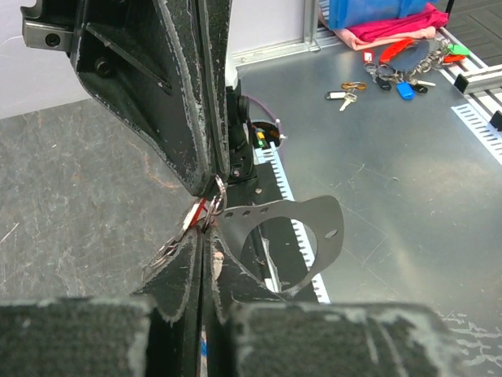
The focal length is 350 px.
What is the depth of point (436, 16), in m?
0.795
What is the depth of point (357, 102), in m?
0.702
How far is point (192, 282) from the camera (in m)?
0.090
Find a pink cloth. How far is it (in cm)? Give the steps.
Location: (394, 30)
Edges: (353, 33), (446, 13)
Apparent size = sqrt((446 - 353)^2 + (33 - 13)^2) = 95 px
Physical size: about 22.1 cm
Depth = focal length * physical size / apparent size = 350 * 22.1 / 95 = 81.4 cm
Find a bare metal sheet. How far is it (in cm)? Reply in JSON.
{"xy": [418, 188], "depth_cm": 55.8}
